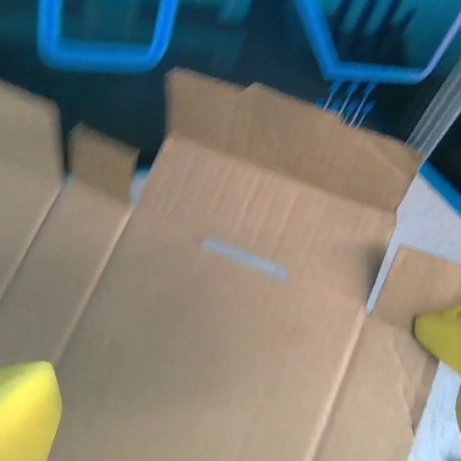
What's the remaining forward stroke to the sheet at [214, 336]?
148 millimeters

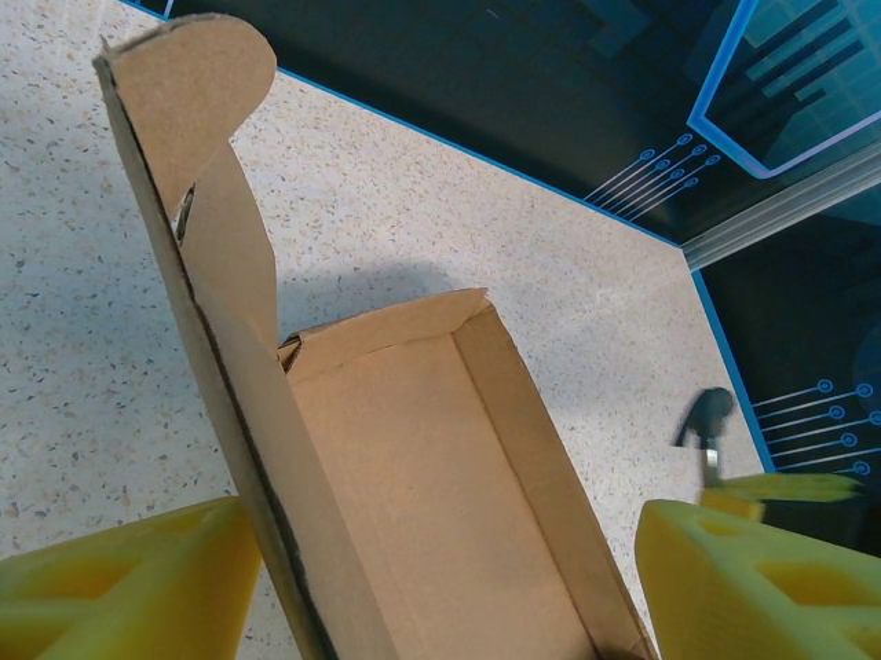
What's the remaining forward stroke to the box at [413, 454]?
210 millimeters

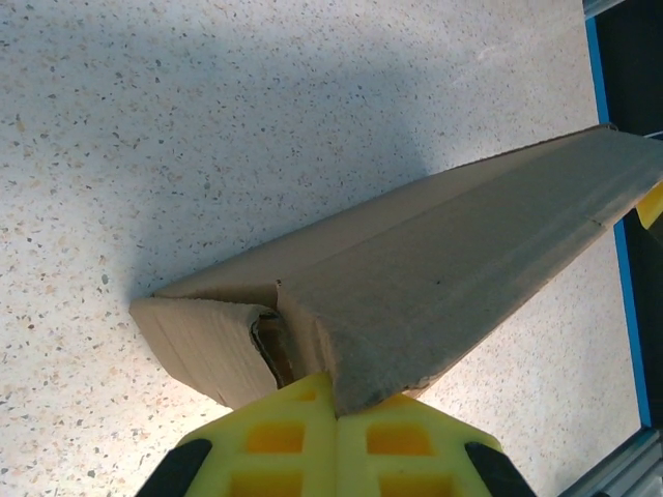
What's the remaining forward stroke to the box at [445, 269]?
37 millimeters

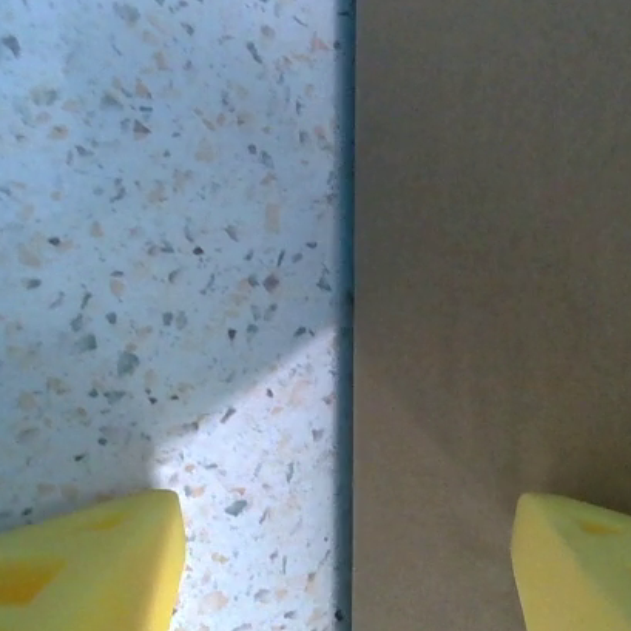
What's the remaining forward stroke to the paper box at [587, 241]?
14 millimeters

